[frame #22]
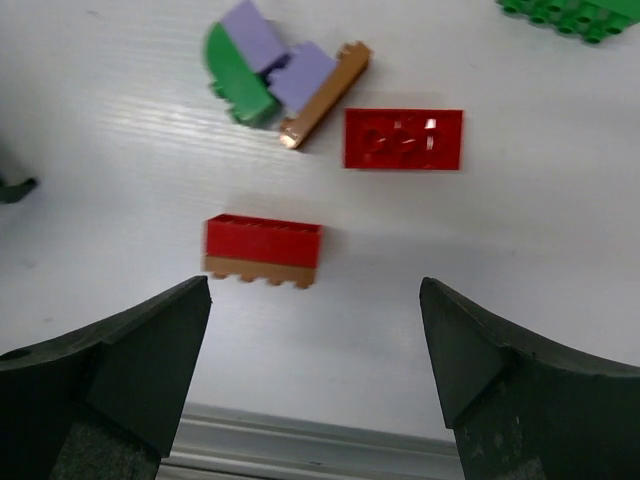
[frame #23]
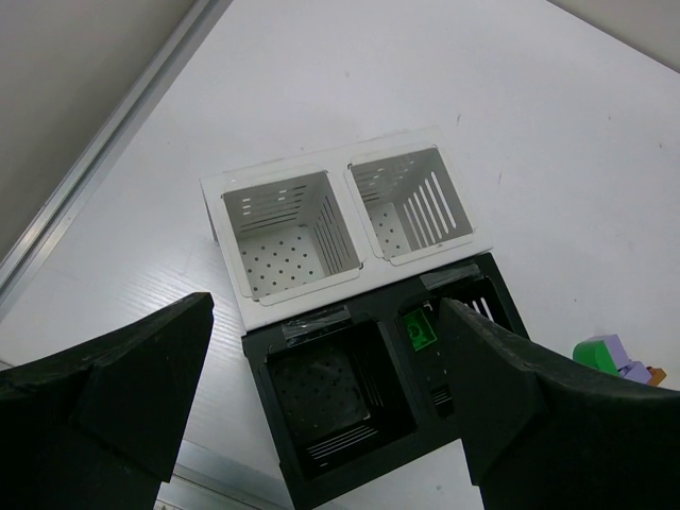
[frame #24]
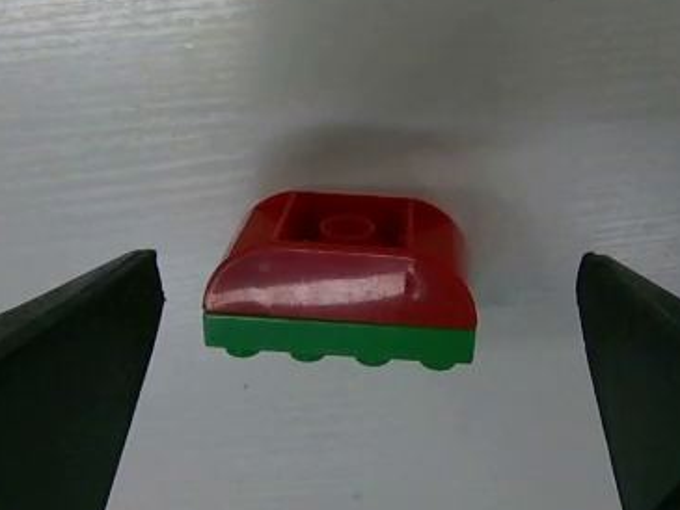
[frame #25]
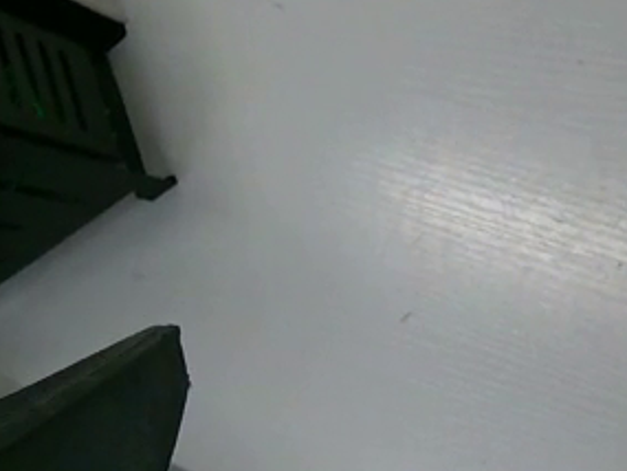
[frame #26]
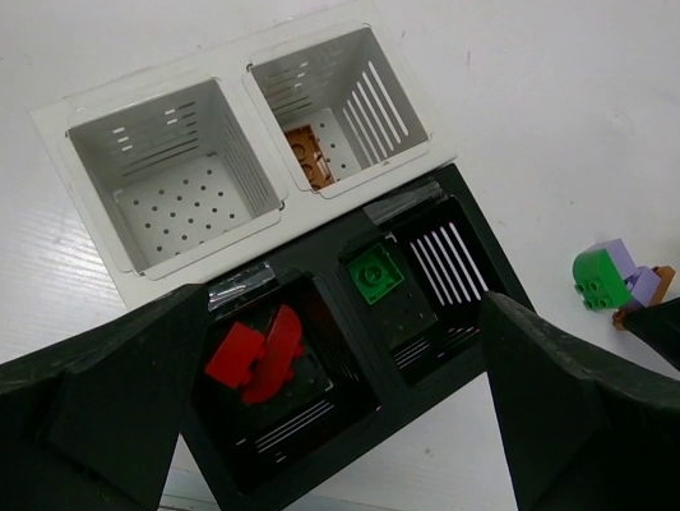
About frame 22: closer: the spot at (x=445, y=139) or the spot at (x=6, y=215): The spot at (x=445, y=139).
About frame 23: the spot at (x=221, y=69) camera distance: 44.7 centimeters.
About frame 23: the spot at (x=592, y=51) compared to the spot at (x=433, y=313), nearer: The spot at (x=433, y=313).
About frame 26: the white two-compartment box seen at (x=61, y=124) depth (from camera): 23.2 centimeters.
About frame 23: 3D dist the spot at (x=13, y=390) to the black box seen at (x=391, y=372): 23.4 centimeters.
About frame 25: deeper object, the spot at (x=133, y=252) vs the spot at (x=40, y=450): The spot at (x=133, y=252).
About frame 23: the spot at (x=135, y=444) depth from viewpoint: 9.6 centimeters.
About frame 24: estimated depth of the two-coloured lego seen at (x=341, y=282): 16.5 centimeters.
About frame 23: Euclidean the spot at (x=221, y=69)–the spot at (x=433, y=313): 33.9 centimeters.
